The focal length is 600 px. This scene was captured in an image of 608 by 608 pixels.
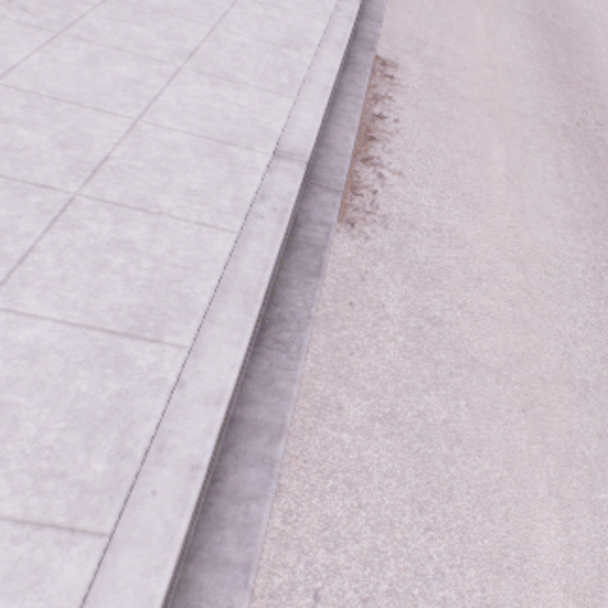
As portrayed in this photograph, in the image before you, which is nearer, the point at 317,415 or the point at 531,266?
the point at 317,415

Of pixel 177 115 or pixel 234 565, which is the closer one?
pixel 234 565

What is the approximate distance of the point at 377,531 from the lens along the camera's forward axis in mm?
3612

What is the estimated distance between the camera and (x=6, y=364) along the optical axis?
3.82 meters

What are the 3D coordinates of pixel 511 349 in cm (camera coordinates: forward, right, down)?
(485, 175, 38)

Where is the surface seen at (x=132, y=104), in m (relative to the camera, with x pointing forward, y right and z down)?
(6.06, -1.56, -1.89)

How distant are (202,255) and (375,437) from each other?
1882 millimetres

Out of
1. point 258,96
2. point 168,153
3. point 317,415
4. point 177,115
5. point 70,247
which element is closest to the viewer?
point 317,415

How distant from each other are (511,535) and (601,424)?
1.35 meters

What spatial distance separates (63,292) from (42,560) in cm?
177

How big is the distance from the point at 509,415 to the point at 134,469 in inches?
102

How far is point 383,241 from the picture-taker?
18.4 ft

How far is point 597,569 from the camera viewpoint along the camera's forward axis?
11.7ft

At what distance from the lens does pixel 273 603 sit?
3.28 m

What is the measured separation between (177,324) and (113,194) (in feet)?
4.80

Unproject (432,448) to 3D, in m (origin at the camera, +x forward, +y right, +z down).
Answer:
(4.07, 0.90, 1.00)

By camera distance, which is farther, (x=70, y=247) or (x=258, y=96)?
(x=258, y=96)

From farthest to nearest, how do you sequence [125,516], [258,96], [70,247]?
[258,96], [70,247], [125,516]

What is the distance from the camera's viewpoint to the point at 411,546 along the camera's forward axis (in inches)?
140

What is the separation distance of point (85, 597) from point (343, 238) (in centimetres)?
351

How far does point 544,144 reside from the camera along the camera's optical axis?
303 inches

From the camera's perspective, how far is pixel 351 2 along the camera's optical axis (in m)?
9.20

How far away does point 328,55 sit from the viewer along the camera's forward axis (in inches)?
302
